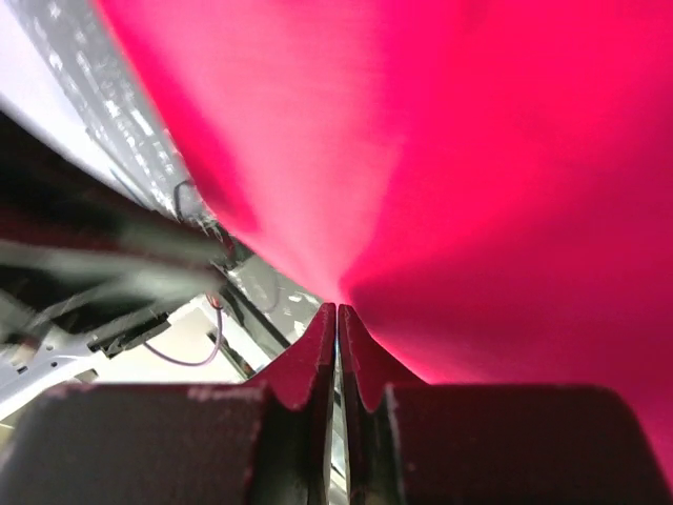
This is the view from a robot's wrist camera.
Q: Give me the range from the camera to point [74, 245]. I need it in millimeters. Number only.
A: 162
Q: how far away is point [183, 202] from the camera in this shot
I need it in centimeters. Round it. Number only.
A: 38
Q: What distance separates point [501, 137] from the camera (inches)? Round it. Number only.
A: 3
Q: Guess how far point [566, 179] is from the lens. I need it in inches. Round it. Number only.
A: 3
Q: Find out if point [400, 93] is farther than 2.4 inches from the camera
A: yes
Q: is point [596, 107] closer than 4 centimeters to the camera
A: no
